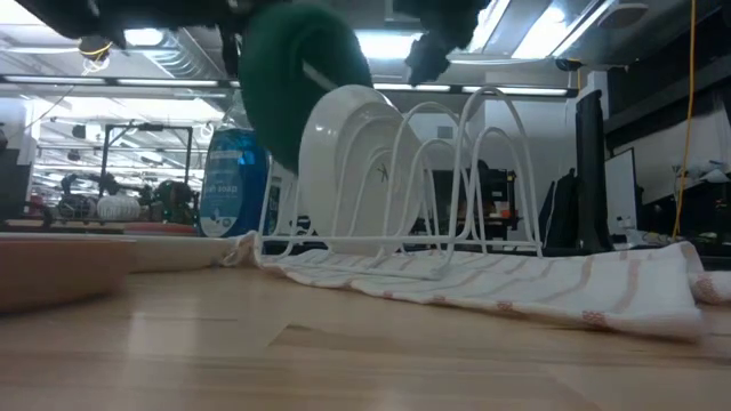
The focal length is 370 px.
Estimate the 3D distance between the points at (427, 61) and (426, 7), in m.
0.104
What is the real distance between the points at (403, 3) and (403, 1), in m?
0.004
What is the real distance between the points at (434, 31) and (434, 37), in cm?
0.6
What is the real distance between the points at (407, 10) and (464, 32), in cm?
10.2
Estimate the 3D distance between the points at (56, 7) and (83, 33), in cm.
4.6
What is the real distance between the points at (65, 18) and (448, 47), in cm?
42.4
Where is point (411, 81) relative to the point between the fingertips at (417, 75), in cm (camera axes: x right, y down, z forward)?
-0.5, 0.1, 1.8
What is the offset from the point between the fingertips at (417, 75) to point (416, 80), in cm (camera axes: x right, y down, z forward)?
0.1, -0.1, 2.0
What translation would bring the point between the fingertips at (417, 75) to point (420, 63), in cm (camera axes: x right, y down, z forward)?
0.1, -0.7, -2.1
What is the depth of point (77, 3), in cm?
40.0
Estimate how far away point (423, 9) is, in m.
0.486
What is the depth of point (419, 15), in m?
0.496
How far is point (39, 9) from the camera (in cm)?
39.2
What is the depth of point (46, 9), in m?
0.388
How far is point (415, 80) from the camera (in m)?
0.469
